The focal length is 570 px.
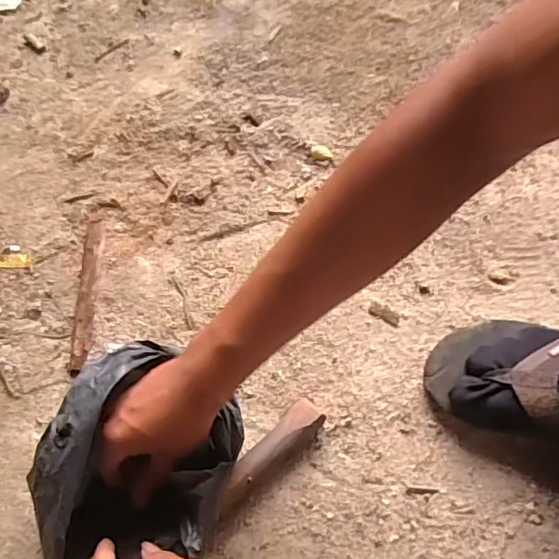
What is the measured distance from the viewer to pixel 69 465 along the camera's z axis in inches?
15.72

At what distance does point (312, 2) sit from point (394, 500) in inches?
24.63

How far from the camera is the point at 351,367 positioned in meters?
0.558

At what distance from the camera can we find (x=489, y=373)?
20.82 inches

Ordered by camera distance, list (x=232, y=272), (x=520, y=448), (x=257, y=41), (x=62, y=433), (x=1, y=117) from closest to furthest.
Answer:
(x=62, y=433) < (x=520, y=448) < (x=232, y=272) < (x=1, y=117) < (x=257, y=41)

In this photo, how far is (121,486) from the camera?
452 mm

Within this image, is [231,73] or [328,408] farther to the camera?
[231,73]

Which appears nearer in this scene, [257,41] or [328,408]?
[328,408]

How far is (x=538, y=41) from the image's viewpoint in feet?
0.931

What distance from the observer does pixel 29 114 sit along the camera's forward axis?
672 mm

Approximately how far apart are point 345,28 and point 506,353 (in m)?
0.466

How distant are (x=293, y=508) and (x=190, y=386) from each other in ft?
0.543

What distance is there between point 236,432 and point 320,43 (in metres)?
0.519

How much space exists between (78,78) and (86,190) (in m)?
0.165

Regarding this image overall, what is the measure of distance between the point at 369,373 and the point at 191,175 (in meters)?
0.299

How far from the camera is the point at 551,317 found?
600 millimetres

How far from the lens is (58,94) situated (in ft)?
2.255

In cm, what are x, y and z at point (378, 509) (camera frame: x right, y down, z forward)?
(8.5, 20.5, 49.9)

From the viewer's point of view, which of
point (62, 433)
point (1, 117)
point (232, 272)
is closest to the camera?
point (62, 433)

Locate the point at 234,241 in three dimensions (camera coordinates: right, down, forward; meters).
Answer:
(-0.052, -0.040, 0.620)

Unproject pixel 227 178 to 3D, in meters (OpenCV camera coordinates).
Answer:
(-0.063, -0.114, 0.659)

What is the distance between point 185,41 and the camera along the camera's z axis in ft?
2.426

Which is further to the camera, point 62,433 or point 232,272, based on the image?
point 232,272
